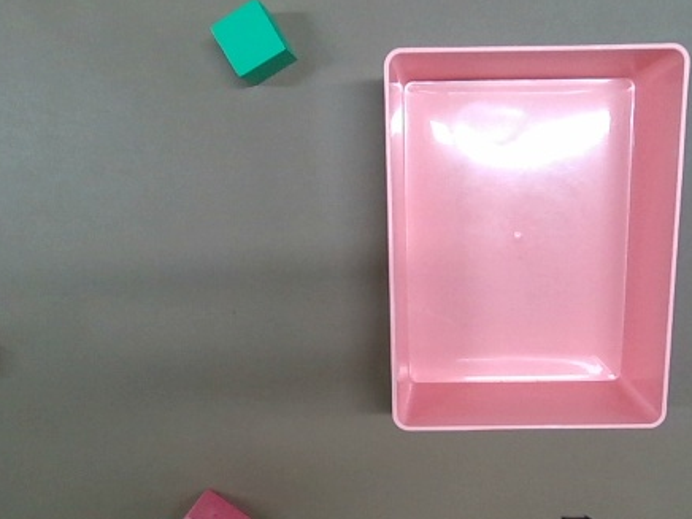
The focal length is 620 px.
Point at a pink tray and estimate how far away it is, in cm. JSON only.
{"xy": [535, 157], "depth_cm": 58.9}
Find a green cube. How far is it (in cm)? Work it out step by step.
Pixel: (249, 38)
Edge pixels: (227, 59), (278, 27)
Span in pixels = √((278 - 227)² + (59 - 27)²) = 60 px
Actual span ≈ 5.3 cm
Distance from the camera = focal length × actual span / span in pixels = 620 × 5.3 / 60 = 54.8 cm
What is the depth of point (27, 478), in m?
0.67
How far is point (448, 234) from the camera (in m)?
0.61
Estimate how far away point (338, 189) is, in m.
0.60
